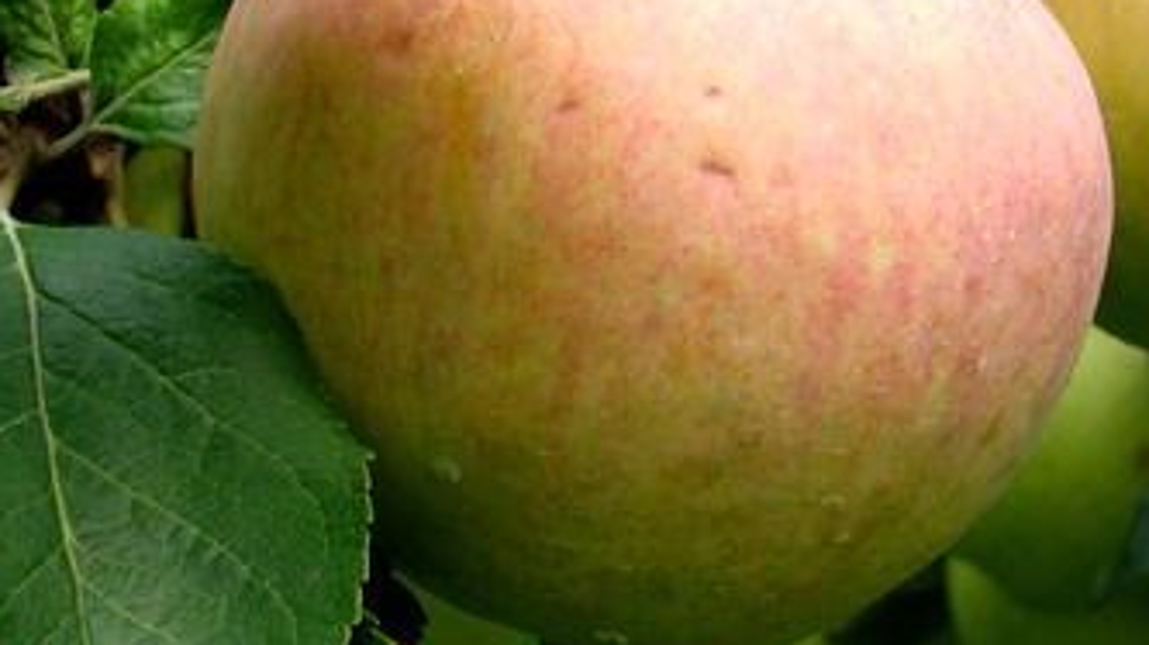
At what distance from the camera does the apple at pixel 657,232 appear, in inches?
11.6
